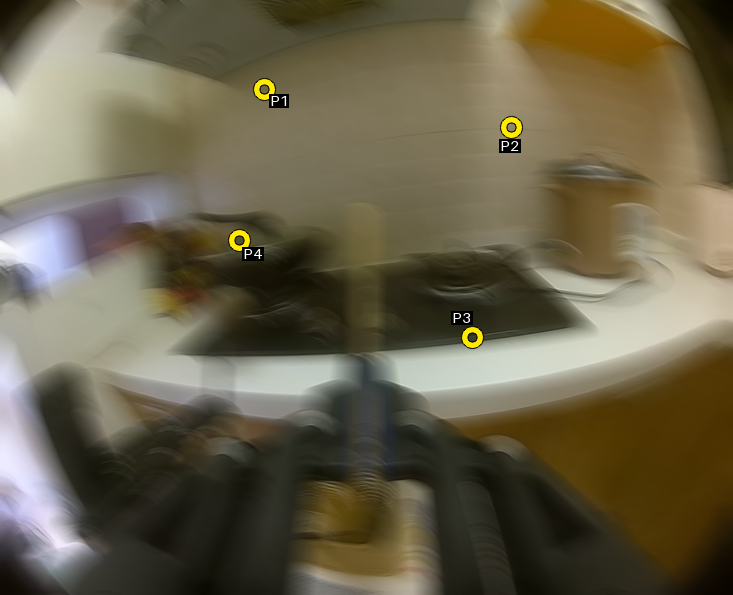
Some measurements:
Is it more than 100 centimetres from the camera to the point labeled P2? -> No.
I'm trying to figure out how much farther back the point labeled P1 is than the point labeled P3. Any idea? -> I'd say 32.9 centimetres.
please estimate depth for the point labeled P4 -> 54.9 centimetres from the camera.
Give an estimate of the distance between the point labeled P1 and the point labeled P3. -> approx 95.0 centimetres
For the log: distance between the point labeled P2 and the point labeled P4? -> Straight line: 80.1 centimetres.
